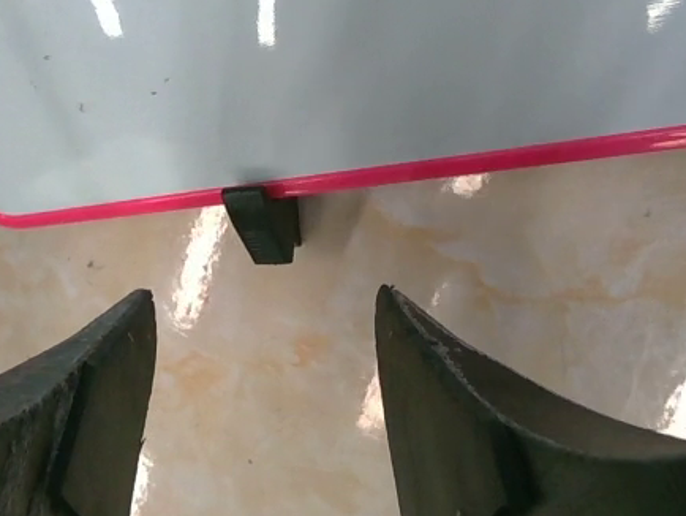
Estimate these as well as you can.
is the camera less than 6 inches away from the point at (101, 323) yes
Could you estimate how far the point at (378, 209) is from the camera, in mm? roughly 197 millimetres
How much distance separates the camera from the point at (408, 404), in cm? roughly 11.2 centimetres
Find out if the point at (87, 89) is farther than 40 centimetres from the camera no
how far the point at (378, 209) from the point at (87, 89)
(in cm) roughly 9.5 centimetres
